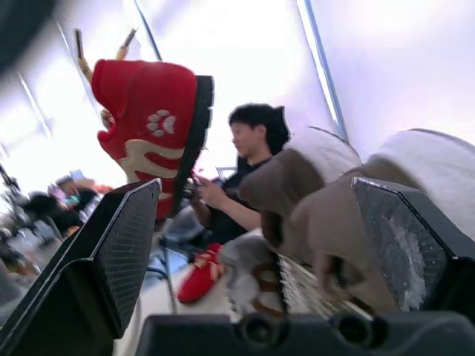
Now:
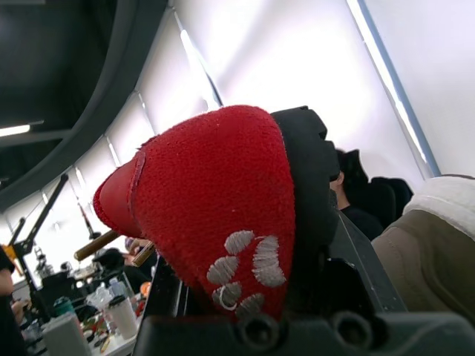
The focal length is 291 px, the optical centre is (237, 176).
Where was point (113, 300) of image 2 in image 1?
[43, 243]
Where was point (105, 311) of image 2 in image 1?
[33, 253]
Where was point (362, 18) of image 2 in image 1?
out of view
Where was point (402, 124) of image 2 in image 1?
[322, 88]
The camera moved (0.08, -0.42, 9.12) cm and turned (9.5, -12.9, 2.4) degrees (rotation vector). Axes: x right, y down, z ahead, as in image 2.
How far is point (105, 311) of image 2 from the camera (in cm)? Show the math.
Same point in image 1: (33, 253)
Lens distortion: small
Corrected for the turn = (33, 253) rotated by (-9.5, 12.9, -2.4) degrees = (114, 302)
Disparity in x = 114 - 105 = 9 px, too small to triangulate
Depth ≈ 131.5 cm
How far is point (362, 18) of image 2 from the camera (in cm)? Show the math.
Same point in image 1: out of view, so can't triangulate
Depth ≈ 109.5 cm
